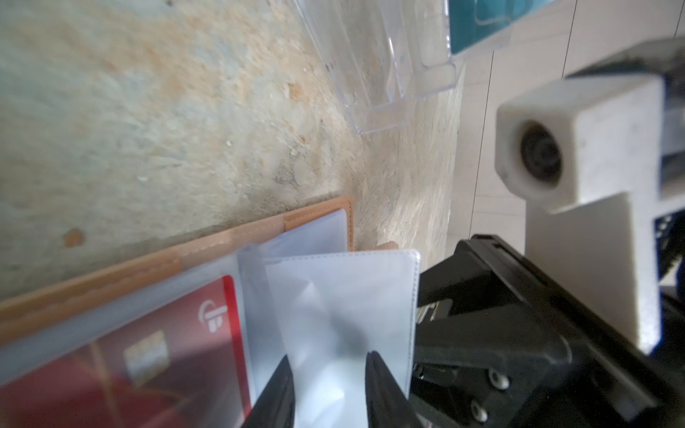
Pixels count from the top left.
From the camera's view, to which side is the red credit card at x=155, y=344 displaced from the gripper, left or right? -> left
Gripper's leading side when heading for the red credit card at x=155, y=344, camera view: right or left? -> left
